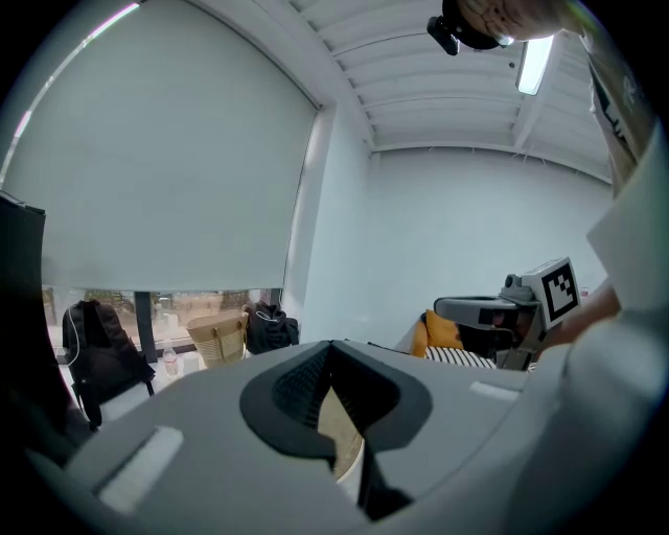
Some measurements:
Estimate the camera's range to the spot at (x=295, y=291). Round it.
1.18 m.
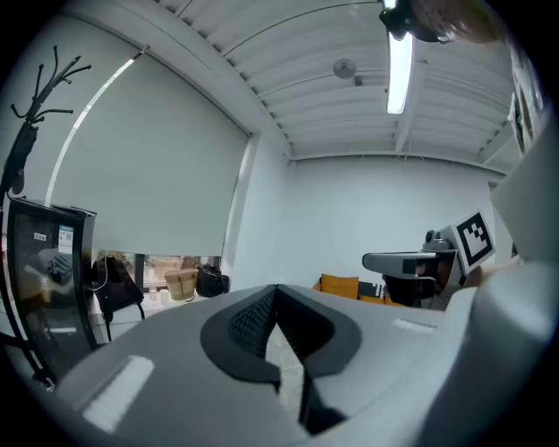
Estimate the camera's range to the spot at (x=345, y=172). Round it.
2.11 m.
